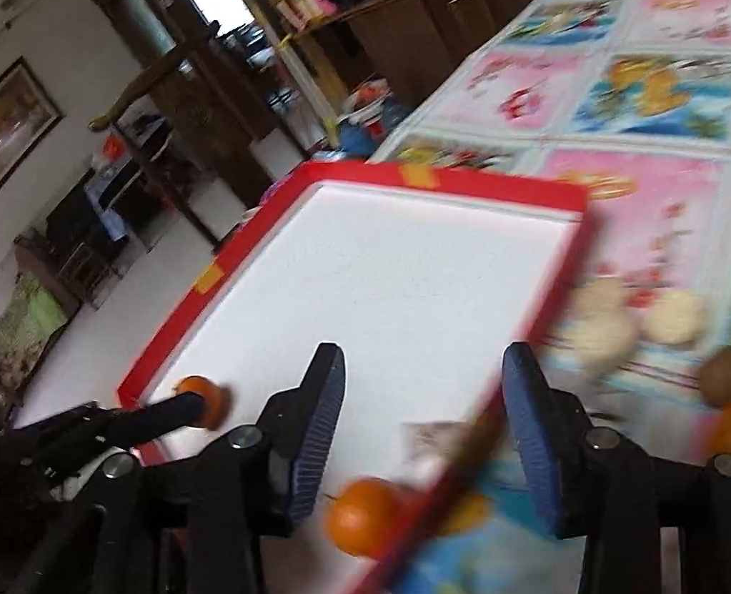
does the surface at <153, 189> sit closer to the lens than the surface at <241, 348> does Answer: No
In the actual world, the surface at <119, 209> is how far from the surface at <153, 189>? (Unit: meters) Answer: 0.534 metres
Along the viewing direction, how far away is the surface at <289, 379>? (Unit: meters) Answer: 0.260 metres
